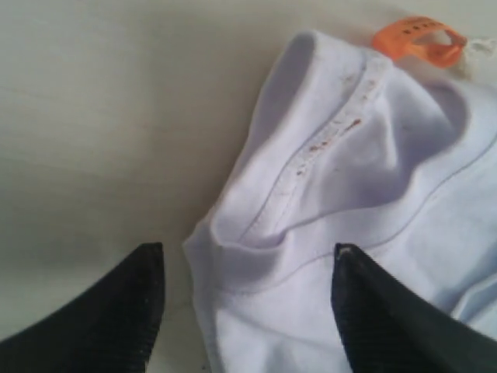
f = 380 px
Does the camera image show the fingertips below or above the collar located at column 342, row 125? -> Below.
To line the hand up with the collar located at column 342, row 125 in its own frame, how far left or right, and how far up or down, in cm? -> Right 3.2 centimetres, up 3.8 centimetres.
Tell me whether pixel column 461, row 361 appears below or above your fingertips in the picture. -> Below.
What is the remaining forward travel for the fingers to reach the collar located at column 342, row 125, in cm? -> About 3.3 centimetres.
